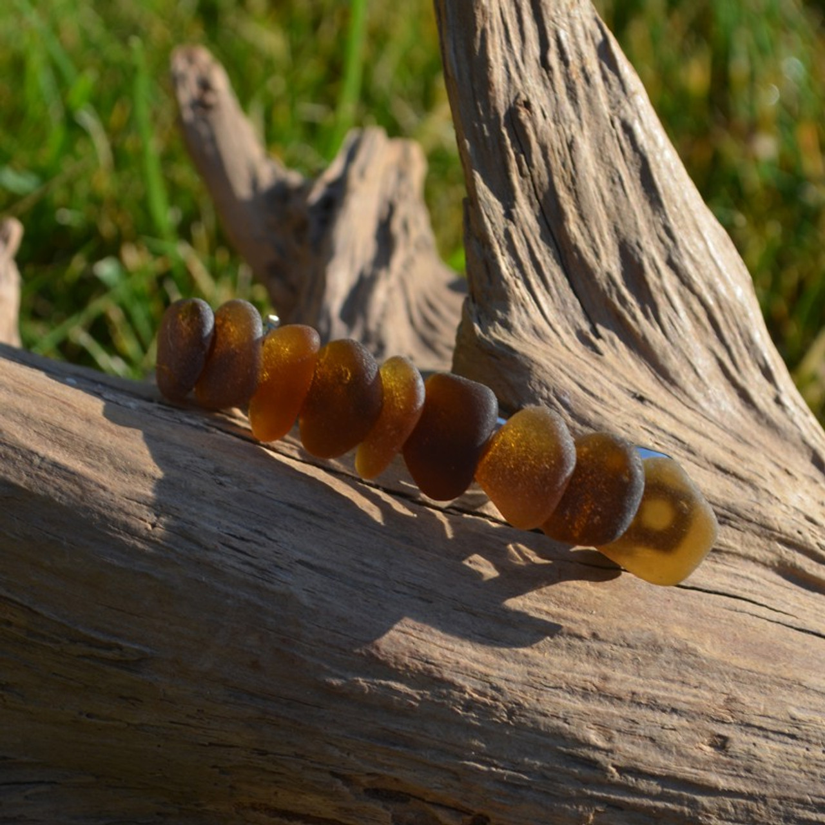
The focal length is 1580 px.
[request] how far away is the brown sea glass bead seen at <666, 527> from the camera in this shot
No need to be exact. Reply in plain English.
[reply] The depth is 22 centimetres.
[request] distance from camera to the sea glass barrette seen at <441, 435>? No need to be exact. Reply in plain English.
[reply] Roughly 23 centimetres.
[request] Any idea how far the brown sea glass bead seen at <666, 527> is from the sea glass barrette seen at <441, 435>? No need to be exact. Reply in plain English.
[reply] Estimated: 3 centimetres.
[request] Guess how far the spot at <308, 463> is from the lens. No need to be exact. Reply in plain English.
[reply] Approximately 23 centimetres.
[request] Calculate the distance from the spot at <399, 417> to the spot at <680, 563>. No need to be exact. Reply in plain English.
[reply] Just about 4 centimetres.
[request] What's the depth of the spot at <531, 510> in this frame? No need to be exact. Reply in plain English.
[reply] Around 22 centimetres.
